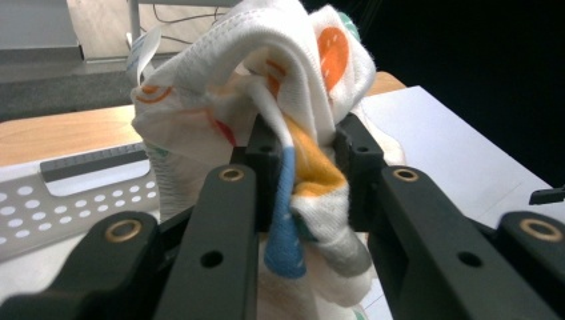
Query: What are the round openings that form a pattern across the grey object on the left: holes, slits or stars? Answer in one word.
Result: Holes
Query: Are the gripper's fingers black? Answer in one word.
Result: Yes
Query: Find the distance between the cloth at column 293, row 100 and the camera. Use inches. Leave out the unit.
Result: 3.7
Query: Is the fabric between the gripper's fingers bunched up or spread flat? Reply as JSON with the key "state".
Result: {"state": "bunched up"}
